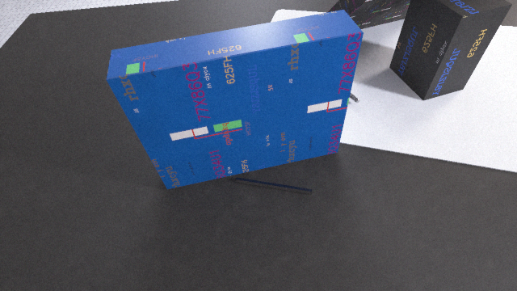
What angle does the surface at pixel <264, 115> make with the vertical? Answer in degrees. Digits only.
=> 0
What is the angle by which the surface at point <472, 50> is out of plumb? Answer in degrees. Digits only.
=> 0
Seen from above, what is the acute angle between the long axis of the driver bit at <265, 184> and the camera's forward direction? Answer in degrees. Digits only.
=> 73
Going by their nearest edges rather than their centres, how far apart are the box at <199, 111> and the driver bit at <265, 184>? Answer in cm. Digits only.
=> 0.5
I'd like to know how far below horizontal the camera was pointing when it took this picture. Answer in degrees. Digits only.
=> 50
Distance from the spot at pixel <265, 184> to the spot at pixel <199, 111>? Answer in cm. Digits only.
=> 11.4
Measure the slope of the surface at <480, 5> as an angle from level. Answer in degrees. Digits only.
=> 0
